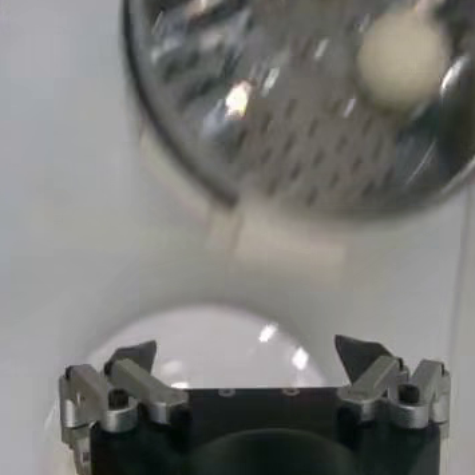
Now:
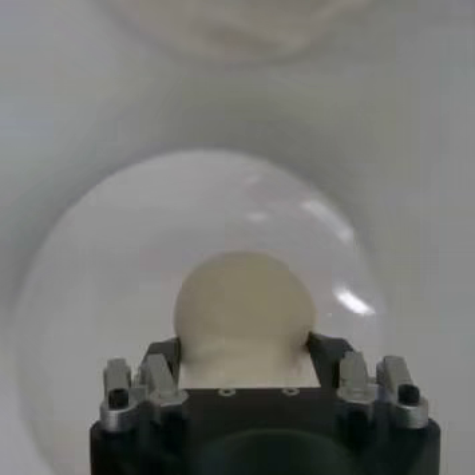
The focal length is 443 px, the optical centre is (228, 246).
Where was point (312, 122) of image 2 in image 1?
[309, 273]
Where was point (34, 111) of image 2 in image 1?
[86, 249]
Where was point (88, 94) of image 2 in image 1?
[131, 238]
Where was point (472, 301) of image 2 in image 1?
hidden
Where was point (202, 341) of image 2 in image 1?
out of view
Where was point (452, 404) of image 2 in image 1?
out of view
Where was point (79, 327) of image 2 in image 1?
hidden
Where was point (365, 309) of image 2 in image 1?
hidden
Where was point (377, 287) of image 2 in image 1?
hidden
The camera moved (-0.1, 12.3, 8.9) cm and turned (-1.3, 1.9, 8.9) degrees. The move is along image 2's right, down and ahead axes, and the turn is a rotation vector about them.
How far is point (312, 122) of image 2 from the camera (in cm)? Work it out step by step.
Same point in image 1: (309, 273)
Lens distortion: small
Corrected for the turn = (309, 273) rotated by (1.3, -1.9, -8.9) degrees = (296, 251)
Shift in y = 251 − 122 = 129 px
Pixels from centre = 251 − 246 = 5 px
Depth = (focal length × move down − pixels from centre × move ahead) ÷ shift = (443 × 12.3 − 5 × 8.9) ÷ 129 = (5448.9 − 44.5) ÷ 129 = 5404.4 ÷ 129 = 41.9 cm
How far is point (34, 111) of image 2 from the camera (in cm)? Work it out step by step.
Same point in image 1: (86, 249)
Lens distortion: small
Corrected for the turn = (86, 249) rotated by (1.3, -1.9, -8.9) degrees = (71, 262)
Shift in y = 262 − 111 = 151 px
Pixels from centre = 262 − 246 = 16 px
Depth = (focal length × move down − pixels from centre × move ahead) ÷ shift = (443 × 12.3 − 16 × 8.9) ÷ 151 = (5448.9 − 142.4) ÷ 151 = 5306.5 ÷ 151 = 35.1 cm
